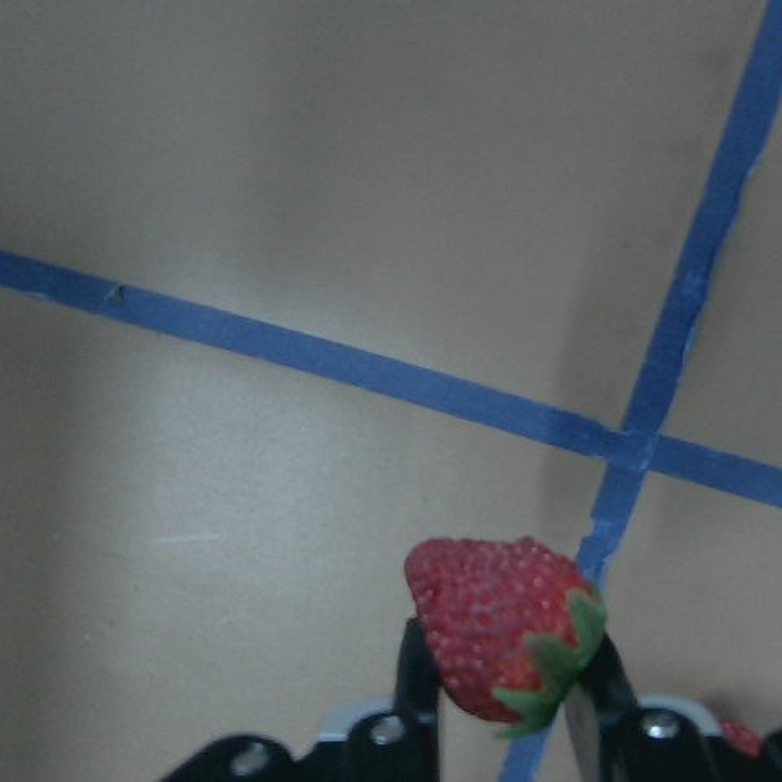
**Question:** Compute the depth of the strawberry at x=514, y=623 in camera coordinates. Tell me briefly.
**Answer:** 12.0 cm from the camera.

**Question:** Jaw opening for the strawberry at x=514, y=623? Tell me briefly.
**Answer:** 2.9 cm

